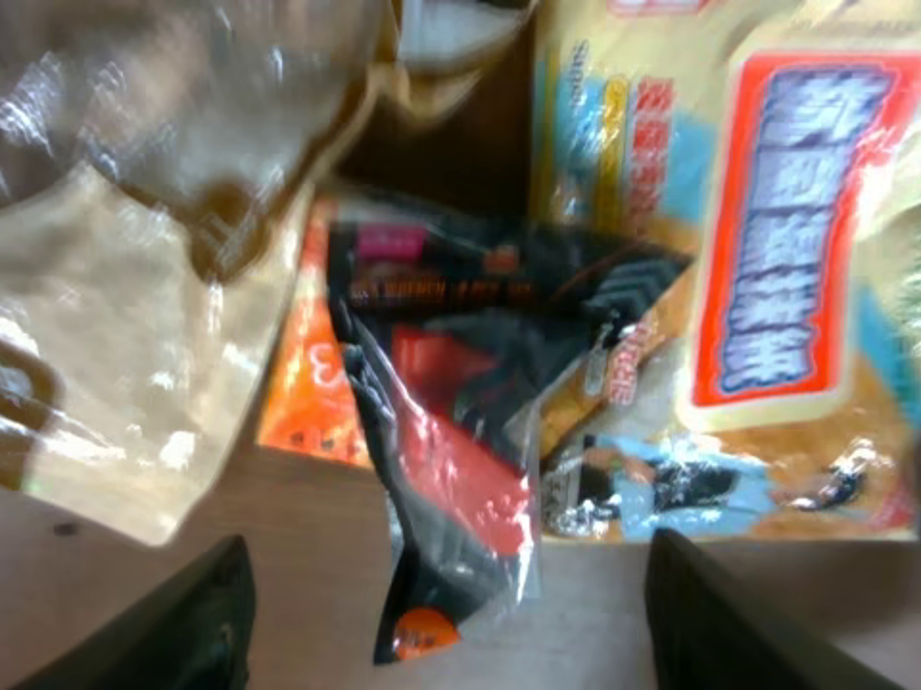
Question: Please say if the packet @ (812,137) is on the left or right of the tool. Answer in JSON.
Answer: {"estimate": "right"}

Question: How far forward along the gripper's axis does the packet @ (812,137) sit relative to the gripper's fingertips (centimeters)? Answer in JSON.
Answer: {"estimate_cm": 7}

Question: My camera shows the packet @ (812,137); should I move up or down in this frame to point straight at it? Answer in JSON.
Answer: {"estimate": "up"}

